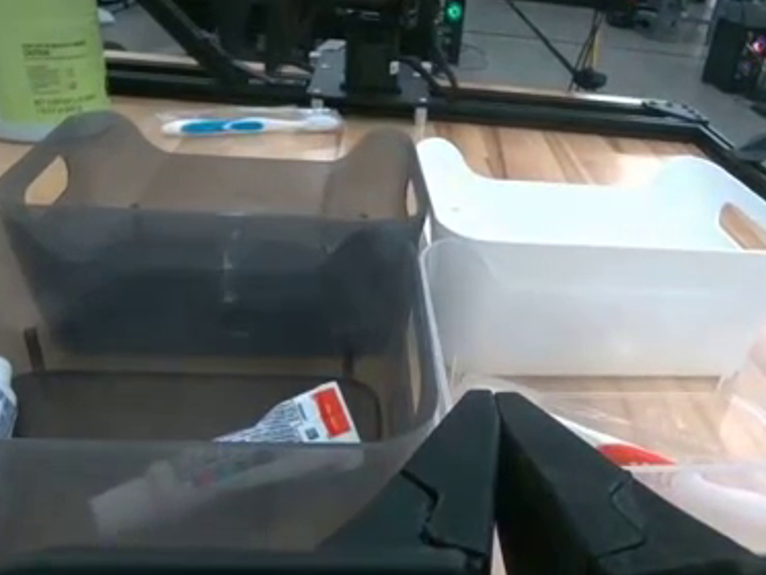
lateral move to align with the grey translucent plastic bin near (124, 409) (inches): 6.1 to the left
gripper advance needed to reach the grey translucent plastic bin near (124, 409) (inches): 6.6
